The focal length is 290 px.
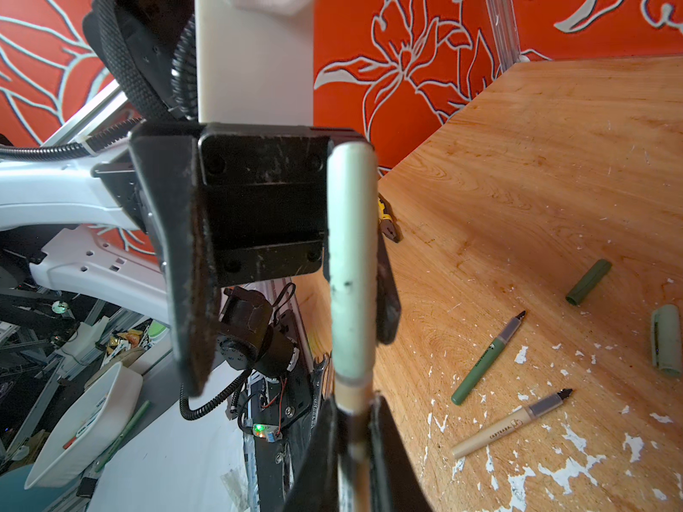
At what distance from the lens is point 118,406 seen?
63.3 cm

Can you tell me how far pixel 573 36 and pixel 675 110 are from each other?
29.8cm

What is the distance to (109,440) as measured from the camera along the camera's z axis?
2.062ft

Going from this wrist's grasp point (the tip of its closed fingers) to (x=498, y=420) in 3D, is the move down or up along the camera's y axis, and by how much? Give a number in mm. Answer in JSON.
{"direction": "down", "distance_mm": 101}

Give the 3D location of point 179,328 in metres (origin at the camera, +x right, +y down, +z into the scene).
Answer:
(-0.042, 0.018, 0.077)

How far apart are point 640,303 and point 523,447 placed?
172 mm

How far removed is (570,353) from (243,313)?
384 millimetres

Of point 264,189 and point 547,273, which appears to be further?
point 547,273

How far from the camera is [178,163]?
10.1 centimetres

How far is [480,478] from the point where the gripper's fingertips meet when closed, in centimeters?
24.7

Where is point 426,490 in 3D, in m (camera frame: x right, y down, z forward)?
(0.082, 0.210, 0.278)

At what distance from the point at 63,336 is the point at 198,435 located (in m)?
0.909

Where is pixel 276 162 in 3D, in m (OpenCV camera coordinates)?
(-0.026, -0.036, 0.117)

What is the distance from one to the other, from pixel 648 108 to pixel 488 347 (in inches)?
15.94

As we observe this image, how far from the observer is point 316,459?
0.069m

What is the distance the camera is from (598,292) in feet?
0.947

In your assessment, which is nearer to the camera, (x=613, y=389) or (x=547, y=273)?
(x=613, y=389)

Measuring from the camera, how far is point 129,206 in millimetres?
218

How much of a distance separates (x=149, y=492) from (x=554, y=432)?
59.7 centimetres

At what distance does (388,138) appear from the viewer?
0.700 m

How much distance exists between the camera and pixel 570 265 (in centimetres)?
31.9

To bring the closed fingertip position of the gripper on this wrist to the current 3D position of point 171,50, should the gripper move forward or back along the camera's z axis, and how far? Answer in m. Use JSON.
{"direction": "forward", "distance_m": 0.057}

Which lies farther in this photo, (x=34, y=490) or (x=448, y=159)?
(x=34, y=490)

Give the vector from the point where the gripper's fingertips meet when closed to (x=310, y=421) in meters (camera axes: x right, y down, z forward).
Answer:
(-0.044, 0.159, 0.297)

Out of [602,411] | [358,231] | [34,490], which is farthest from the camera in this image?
[34,490]

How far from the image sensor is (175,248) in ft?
0.280

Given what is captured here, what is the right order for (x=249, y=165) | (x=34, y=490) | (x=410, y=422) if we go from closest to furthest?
(x=249, y=165) → (x=410, y=422) → (x=34, y=490)
